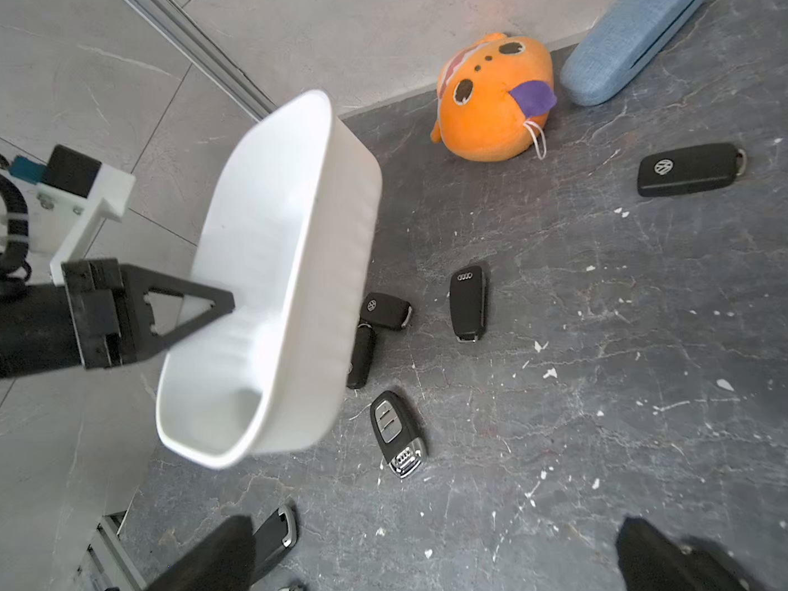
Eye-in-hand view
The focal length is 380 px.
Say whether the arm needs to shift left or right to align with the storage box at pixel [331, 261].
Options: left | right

left

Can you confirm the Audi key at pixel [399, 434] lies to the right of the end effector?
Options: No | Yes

No

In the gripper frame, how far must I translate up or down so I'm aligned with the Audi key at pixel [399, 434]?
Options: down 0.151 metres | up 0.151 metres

down 0.151 metres

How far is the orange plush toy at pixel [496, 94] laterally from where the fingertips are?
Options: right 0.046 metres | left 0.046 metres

right 0.046 metres

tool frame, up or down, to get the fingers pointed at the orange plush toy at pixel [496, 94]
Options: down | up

up

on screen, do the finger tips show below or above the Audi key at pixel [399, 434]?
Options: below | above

below

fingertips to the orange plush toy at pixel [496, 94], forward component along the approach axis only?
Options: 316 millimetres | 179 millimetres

316 millimetres

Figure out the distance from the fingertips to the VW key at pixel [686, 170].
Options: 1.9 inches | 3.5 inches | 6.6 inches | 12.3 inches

12.3 inches

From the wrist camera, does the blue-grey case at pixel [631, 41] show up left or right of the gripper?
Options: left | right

right

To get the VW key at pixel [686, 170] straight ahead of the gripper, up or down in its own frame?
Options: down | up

up

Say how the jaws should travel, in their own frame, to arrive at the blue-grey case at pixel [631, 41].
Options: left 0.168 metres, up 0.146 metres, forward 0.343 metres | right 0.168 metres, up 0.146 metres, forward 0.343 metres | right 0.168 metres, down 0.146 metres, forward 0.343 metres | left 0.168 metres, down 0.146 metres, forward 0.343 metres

right 0.168 metres, up 0.146 metres, forward 0.343 metres

